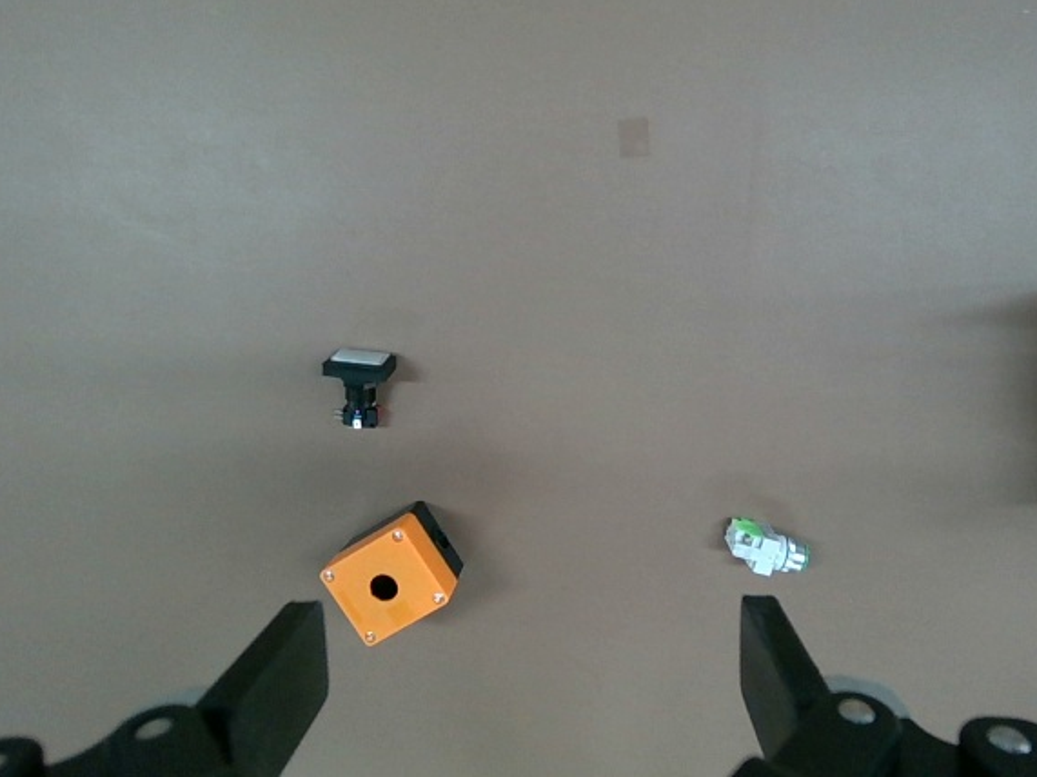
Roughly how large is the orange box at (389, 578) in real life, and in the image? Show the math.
Actual span ~ 9.4 cm
Edges: (342, 609), (448, 541)
Span in pixels = sqrt((448 - 342)**2 + (609 - 541)**2) = 126 px
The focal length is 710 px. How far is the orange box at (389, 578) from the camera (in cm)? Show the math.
Depth = focal length * actual span / span in pixels = 710 * 9.4 / 126 = 53.0 cm
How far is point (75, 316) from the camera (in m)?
0.58
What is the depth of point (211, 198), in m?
0.56
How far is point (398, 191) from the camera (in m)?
0.56
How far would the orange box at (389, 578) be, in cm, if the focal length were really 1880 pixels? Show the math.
Depth = focal length * actual span / span in pixels = 1880 * 9.4 / 126 = 140.3 cm
